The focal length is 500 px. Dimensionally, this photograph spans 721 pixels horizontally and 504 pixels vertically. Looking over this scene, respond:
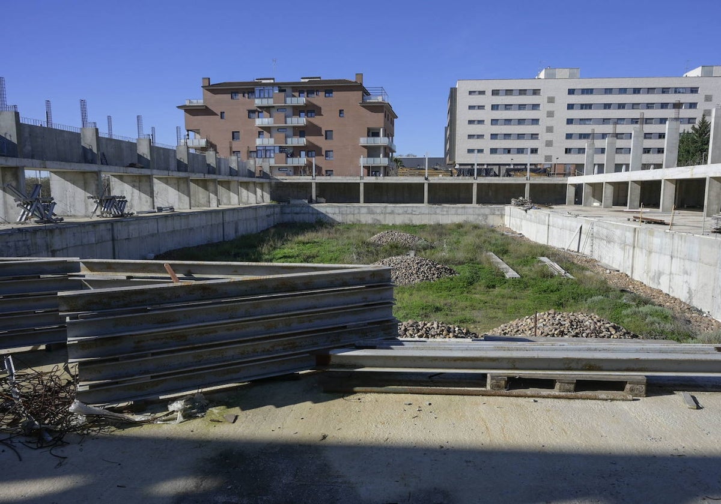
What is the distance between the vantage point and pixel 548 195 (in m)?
49.7

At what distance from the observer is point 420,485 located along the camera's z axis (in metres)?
3.51

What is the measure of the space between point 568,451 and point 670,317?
966 cm

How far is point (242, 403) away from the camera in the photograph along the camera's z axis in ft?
15.5

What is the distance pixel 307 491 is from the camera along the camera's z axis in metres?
3.46

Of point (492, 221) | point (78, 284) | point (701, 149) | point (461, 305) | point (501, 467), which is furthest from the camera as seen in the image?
point (701, 149)

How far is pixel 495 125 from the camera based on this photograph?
69.7 m

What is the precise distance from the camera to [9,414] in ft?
14.9

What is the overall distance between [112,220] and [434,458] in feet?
56.3

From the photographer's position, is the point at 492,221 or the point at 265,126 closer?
the point at 492,221

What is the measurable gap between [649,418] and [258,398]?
139 inches

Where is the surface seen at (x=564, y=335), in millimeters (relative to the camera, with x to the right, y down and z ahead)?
(3781, 1542, 9227)

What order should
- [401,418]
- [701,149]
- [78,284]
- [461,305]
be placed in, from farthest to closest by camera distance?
[701,149]
[461,305]
[78,284]
[401,418]

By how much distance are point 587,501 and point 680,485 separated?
722 millimetres

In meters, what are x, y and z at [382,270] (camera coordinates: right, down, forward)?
(0.24, 0.20, 5.34)

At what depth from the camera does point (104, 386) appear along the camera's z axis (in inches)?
173

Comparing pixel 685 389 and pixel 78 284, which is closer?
pixel 685 389

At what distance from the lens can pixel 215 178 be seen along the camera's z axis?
110 ft

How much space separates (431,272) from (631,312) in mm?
6602

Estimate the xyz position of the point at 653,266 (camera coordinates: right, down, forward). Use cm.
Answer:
(928, 45, 1577)

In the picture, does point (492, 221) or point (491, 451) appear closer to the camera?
point (491, 451)

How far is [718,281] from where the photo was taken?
12.2m

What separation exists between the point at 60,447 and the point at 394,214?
37343 mm
